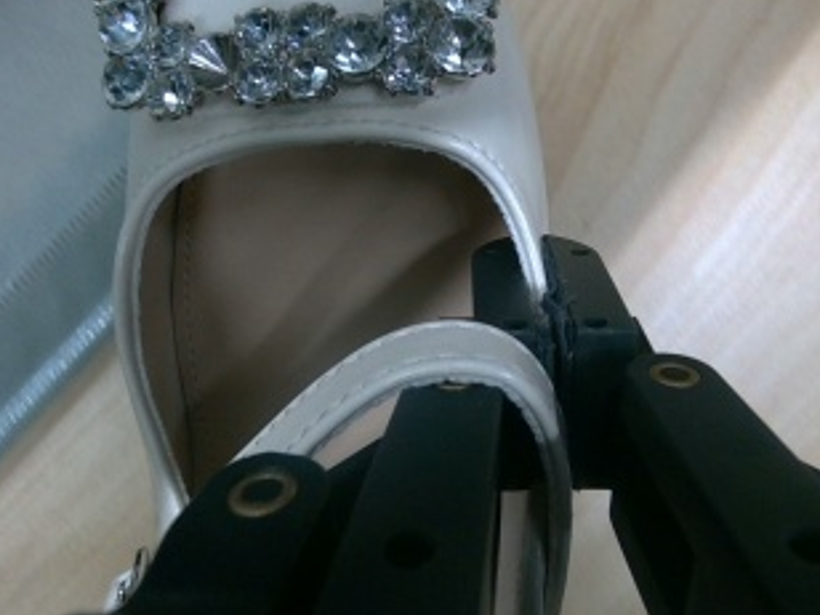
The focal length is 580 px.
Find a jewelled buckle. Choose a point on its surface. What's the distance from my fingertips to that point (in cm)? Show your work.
Where the fingertips would meet: at (518, 278), depth ≈ 10.8 cm
Jewelled buckle: at (299, 51), depth ≈ 9.7 cm
Forward = object depth − fingertip depth = 9.7 − 10.8 = -1.1 cm
Right of the fingertips ≈ -3.7 cm
Down from the fingertips ≈ -3.8 cm
Straight-line distance = √(forward² + right² + down²) = √((-1.1)² + (-3.7)² + (-3.8)²) = 5.4 cm
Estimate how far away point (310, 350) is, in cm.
16.3
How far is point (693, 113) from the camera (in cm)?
16.9
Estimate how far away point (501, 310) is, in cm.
9.6
